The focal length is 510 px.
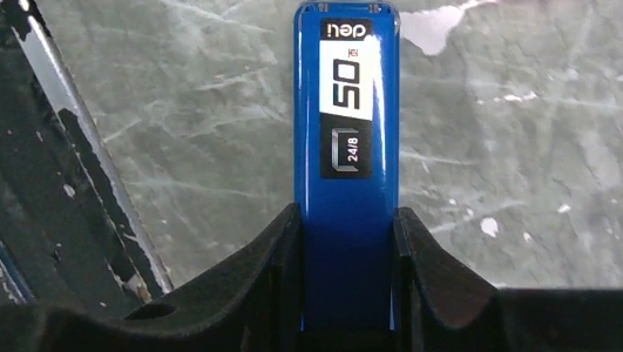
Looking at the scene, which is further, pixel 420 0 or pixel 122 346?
pixel 420 0

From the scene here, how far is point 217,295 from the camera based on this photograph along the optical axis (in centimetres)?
8.6

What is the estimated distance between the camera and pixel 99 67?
192mm

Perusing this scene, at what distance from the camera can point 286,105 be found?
187mm

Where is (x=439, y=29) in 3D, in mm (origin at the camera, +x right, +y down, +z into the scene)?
(44, -50, 168)

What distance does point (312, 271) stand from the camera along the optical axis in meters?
0.134

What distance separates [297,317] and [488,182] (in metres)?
0.101

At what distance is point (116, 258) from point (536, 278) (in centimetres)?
17.3

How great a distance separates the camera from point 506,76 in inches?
6.71

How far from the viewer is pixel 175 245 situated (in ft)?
0.714

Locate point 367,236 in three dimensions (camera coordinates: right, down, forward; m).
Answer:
(0.015, 0.015, 0.131)

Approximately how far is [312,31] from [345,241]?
0.054m

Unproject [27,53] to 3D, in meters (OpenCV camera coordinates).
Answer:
(-0.101, -0.044, 0.193)

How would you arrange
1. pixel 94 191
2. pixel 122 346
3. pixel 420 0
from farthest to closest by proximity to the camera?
pixel 94 191
pixel 420 0
pixel 122 346

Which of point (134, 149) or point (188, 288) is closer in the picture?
point (188, 288)

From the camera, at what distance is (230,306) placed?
0.253 ft

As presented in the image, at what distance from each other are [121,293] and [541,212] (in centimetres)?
17.8

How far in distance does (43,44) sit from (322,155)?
124 mm

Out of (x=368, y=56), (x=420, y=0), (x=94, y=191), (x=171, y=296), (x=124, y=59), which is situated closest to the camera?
(x=171, y=296)

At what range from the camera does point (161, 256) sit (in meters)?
0.221

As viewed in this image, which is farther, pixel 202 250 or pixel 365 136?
pixel 202 250

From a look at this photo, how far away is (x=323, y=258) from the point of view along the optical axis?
0.133 m

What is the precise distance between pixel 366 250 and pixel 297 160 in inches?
1.15
